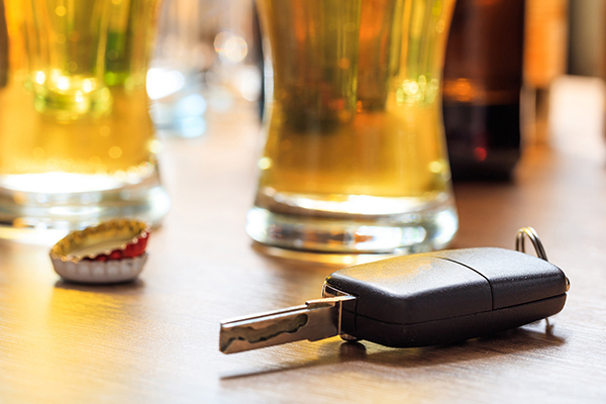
the surface at (121, 45) vs the bottle cap with red interior near (102, 253) nearer camera:
The bottle cap with red interior near (102, 253).
the surface at (375, 58) distance from viewpoint:
15.8 in.
true distance the surface at (54, 30) to the bottle cap with red interior near (102, 253):
4.4 in.
camera depth of the car key near (416, 300):
11.6 in.
which farther the surface at (335, 340) or the glass base near (354, 225):
The glass base near (354, 225).
the surface at (54, 30) z distance from camera:
17.2 in.
